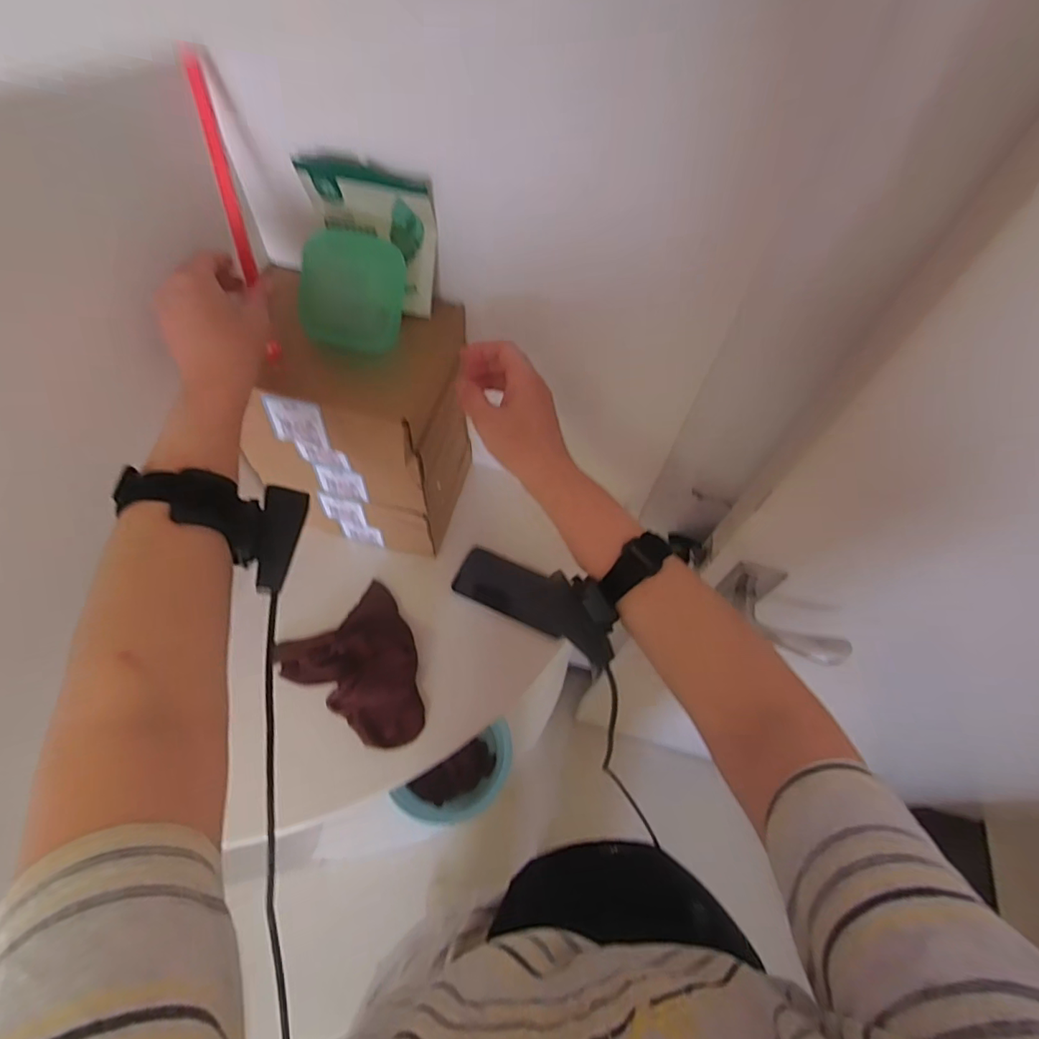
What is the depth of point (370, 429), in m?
0.51
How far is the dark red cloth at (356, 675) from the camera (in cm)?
57.4
